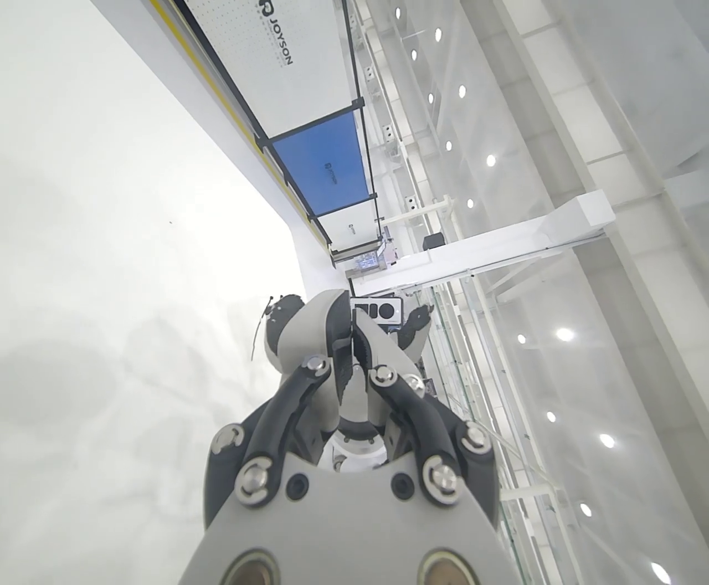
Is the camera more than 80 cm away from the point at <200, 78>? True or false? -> True.
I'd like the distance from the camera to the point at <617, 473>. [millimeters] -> 2929
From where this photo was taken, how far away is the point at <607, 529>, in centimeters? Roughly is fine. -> 315
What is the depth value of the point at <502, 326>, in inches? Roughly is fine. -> 175
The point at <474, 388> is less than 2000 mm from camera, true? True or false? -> False.
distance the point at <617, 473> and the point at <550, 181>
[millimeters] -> 3621
